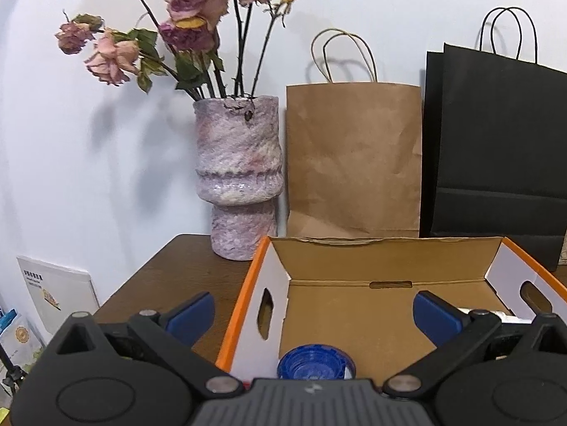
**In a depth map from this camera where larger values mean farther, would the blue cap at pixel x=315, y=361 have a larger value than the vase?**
no

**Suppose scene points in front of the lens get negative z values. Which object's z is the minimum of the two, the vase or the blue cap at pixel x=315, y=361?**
the vase

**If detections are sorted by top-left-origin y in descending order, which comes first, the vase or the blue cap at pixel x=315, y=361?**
the blue cap

